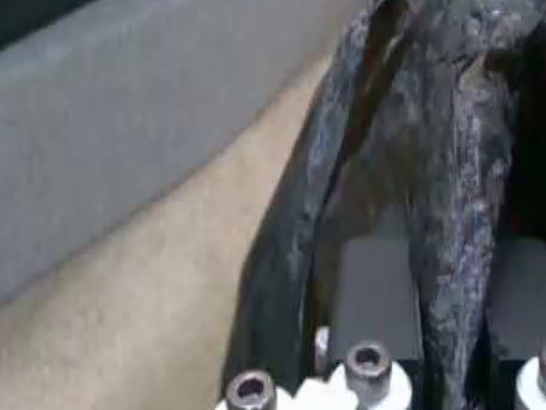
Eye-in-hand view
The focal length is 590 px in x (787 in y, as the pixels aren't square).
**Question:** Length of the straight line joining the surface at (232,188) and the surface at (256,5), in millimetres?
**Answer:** As the crow flies, the surface at (232,188) to the surface at (256,5) is 162 millimetres.

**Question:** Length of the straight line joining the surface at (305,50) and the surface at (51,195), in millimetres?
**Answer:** As the crow flies, the surface at (305,50) to the surface at (51,195) is 383 millimetres.

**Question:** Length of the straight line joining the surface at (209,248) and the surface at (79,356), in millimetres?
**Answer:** As the crow flies, the surface at (209,248) to the surface at (79,356) is 150 millimetres.

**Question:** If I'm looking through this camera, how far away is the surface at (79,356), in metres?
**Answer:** From the viewpoint of this photo, the surface at (79,356) is 0.561 metres away.

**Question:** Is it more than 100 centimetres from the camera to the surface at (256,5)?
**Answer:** nope

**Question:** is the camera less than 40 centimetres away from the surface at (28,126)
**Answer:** nope

